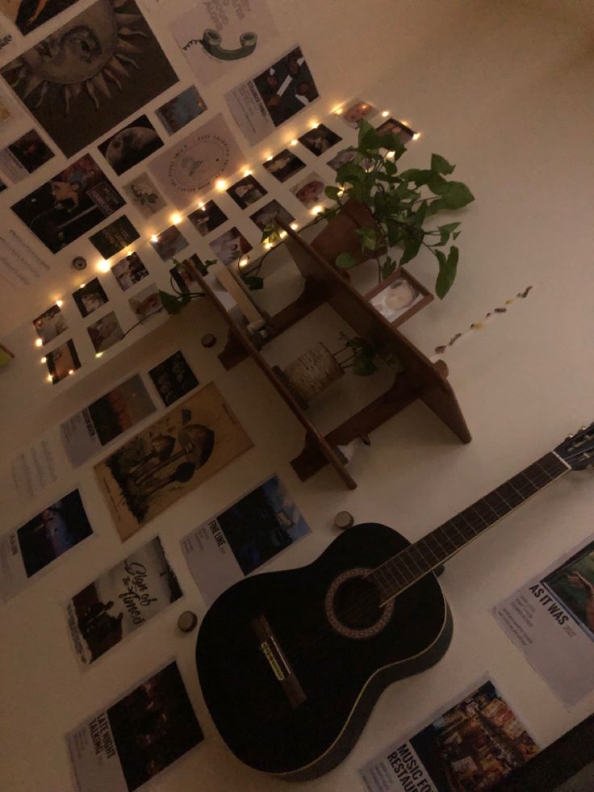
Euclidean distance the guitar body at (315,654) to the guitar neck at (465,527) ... 0.36 meters.
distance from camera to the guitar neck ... 1.23 meters.
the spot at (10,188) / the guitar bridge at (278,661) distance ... 1.29 meters.
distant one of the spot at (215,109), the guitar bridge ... The spot at (215,109).
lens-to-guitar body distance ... 1.19 meters.
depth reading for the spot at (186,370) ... 1.67 meters.
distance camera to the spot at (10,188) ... 1.65 meters.
